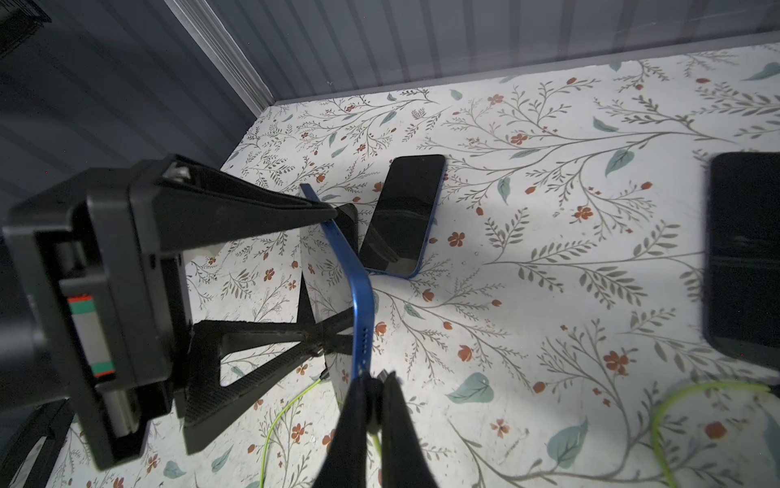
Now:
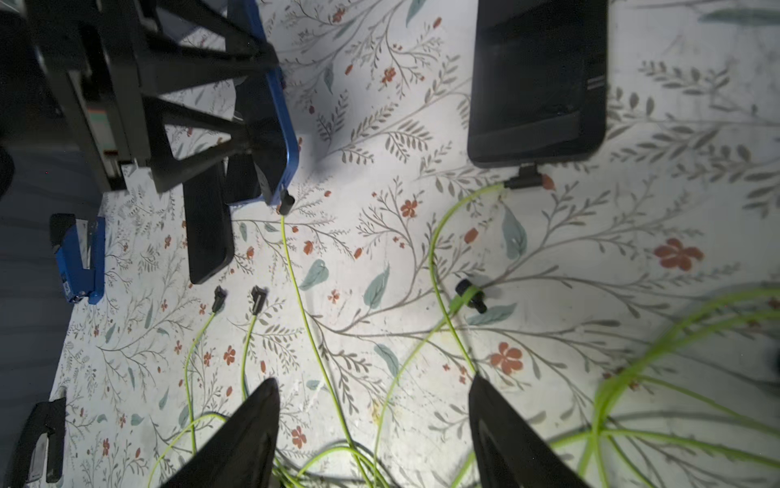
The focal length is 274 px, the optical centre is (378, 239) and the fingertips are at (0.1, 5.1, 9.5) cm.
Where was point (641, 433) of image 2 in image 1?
out of view
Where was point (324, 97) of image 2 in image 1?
[497, 205]
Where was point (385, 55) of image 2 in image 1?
[578, 193]
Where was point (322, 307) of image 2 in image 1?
[481, 434]
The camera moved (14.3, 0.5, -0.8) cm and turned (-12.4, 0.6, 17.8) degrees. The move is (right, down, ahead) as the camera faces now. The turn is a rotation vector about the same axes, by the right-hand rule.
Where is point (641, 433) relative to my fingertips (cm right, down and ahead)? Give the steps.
In image 1: out of view, so can't triangulate
Depth ≈ 12.0 cm
Right of the camera ≈ 11.6 cm
Down from the camera ≈ 7.9 cm
From the fingertips = (right, down, depth) - fingertips = (11.6, 7.9, 12.0) - (0.1, 5.1, 9.5) = (11.5, 2.8, 2.5) cm
Is that point where the fingertips would close? no
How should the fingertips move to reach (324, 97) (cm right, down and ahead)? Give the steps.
In image 1: (497, 205)
Lens distortion: small
With the camera's turn undone = (497, 205) rotated by (12.4, -0.6, -17.8) degrees = (475, 106)
Parallax in x = 475 - 324 = 151 px
Pixels from centre = 475 - 378 = 97 px
Depth = (focal length · move right - pixels from centre · move ahead) / parallax = (274 · 14.3 - 97 · (-0.8)) / 151 = (3918.2 - (-77.6)) / 151 = 3995.8 / 151 = 26.5 cm
Right of the camera ≈ -5.1 cm
Down from the camera ≈ -12.8 cm
From the fingertips = (right, down, depth) - fingertips = (-5.1, -12.8, 26.5) - (0.1, 5.1, 9.5) = (-5.2, -17.9, 17.0) cm
Is that point where the fingertips would close? no
